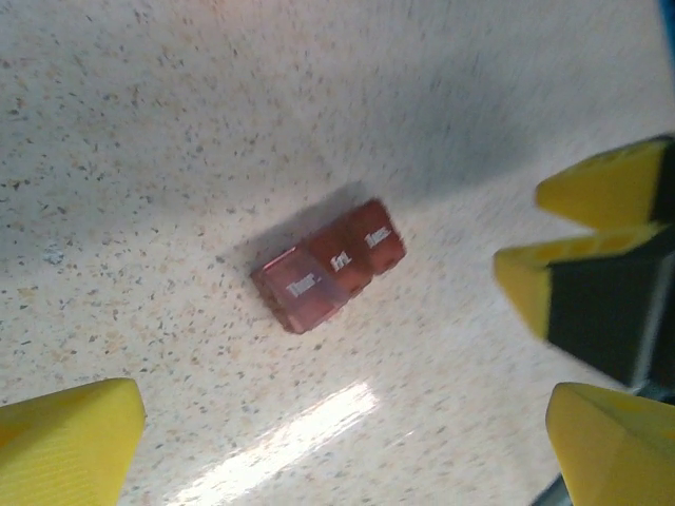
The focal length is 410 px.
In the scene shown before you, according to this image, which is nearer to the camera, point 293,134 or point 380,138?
point 293,134

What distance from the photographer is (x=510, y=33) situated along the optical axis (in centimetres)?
34.1

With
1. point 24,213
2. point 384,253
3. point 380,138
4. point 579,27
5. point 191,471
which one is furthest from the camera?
point 579,27

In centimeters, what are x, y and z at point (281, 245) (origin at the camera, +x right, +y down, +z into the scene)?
(-3.1, -0.4, 22.9)

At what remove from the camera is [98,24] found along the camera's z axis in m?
0.19

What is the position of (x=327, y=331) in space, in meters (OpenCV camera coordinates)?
(-0.006, 0.046, 0.239)

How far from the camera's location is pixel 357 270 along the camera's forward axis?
226mm

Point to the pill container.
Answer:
(329,266)

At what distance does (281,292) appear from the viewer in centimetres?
19.6

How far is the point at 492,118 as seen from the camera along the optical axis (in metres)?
0.32

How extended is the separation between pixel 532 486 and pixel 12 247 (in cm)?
36.6

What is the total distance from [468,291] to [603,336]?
145mm

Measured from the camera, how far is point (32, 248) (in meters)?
0.17

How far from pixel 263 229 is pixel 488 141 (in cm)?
19.7

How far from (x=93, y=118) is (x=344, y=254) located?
138 mm

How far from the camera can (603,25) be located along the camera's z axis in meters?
0.41

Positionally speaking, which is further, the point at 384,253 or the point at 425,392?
the point at 425,392

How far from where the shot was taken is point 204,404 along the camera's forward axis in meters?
0.20
